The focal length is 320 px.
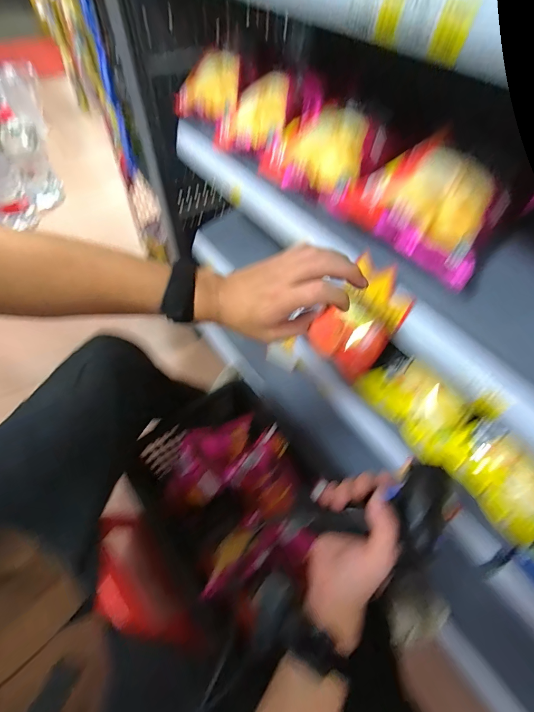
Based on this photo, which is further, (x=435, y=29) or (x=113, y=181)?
(x=113, y=181)

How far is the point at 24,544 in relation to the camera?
36.6 cm

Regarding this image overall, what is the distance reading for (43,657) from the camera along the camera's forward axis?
0.315 meters

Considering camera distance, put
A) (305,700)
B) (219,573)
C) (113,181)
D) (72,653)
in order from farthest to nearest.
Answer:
(113,181), (219,573), (72,653), (305,700)

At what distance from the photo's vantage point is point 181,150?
64.3 cm

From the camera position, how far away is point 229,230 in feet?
2.989

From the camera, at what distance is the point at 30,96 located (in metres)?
1.879

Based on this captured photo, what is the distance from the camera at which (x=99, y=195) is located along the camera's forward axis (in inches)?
71.34

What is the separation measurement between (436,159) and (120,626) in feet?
2.153

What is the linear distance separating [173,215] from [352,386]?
2.281 ft

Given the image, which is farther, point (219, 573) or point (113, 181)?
point (113, 181)

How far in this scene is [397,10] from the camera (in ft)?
0.825

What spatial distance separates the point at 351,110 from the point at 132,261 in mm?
337

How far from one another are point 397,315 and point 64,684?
520mm

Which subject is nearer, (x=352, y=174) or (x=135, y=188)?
(x=352, y=174)

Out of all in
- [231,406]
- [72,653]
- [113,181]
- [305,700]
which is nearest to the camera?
[305,700]

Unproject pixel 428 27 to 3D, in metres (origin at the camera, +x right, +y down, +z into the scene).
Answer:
(0.120, -0.244, 0.237)

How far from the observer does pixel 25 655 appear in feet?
1.011

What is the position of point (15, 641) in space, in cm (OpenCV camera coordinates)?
(-24.4, 27.7, 31.0)

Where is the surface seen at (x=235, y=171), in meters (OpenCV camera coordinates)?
(-0.056, -0.329, 0.569)

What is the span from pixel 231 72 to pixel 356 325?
46.5 centimetres

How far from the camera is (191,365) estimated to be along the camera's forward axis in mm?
1139

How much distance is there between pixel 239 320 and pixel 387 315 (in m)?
0.197
